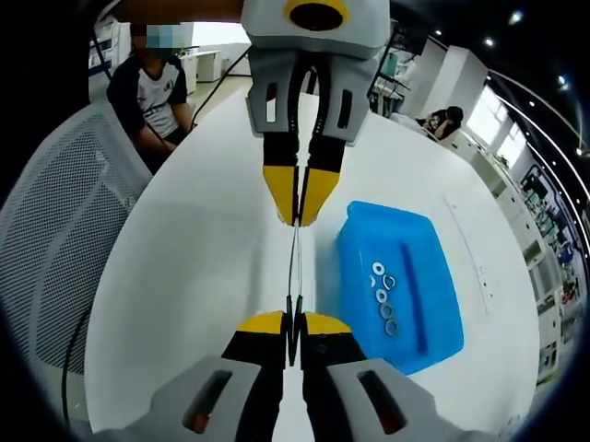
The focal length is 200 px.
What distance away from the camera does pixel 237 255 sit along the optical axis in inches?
7.45

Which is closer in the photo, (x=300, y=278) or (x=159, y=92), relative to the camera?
(x=300, y=278)

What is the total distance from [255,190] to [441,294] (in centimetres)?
26.1

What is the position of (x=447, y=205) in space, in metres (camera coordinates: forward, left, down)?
(0.347, -0.343, -0.044)

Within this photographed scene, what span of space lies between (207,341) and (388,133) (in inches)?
26.13

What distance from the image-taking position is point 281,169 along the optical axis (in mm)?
122

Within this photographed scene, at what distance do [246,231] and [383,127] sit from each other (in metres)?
0.592

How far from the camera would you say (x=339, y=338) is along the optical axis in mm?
76

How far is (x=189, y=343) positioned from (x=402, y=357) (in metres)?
0.206

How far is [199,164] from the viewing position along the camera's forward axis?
0.261 m

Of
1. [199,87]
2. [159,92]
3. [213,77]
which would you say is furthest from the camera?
[213,77]

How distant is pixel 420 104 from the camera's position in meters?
3.004

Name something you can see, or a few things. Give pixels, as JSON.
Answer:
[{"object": "tweezers", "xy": [295, 262]}]

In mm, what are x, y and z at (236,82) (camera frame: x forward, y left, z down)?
(3012, 1218, -2870)

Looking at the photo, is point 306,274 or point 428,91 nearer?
point 306,274

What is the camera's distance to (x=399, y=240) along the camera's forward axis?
0.772ft

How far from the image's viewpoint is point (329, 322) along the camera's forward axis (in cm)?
9.1

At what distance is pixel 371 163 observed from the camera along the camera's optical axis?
0.362m
